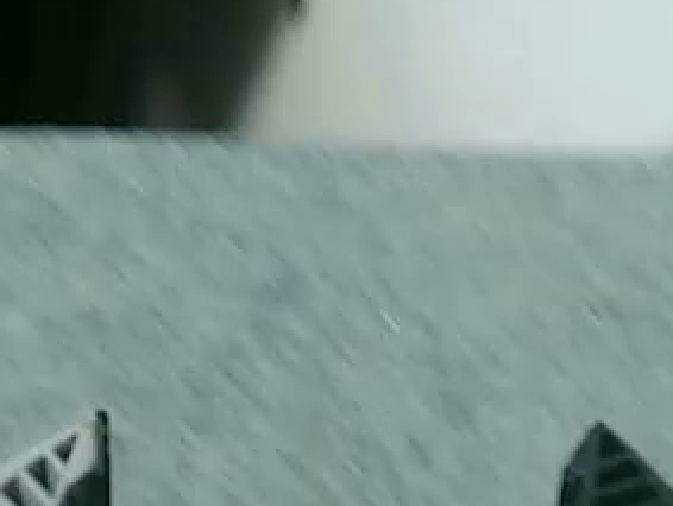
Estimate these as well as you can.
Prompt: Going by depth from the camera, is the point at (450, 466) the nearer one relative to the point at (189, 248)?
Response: yes

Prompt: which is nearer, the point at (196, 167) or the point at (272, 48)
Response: the point at (196, 167)

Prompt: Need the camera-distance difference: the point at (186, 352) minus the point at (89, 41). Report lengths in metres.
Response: about -0.773 meters

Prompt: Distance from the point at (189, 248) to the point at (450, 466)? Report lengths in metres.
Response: about 0.124 meters

